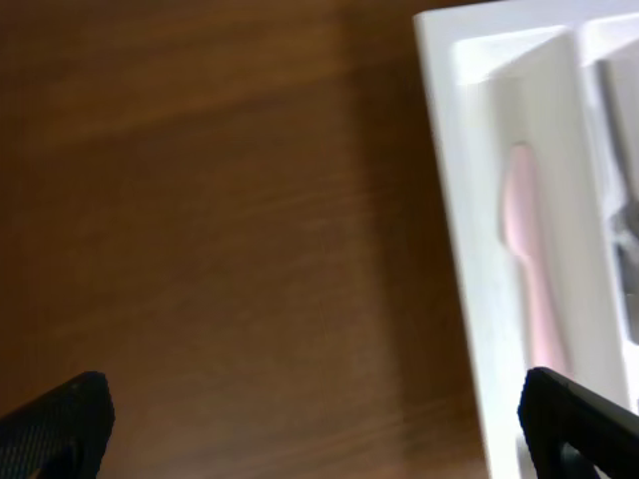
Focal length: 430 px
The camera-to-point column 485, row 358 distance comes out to 258mm.
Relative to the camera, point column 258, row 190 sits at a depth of 303mm.
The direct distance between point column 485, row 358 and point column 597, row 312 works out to 80mm.
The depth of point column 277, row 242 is 303mm.
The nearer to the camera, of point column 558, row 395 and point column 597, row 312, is point column 558, row 395.
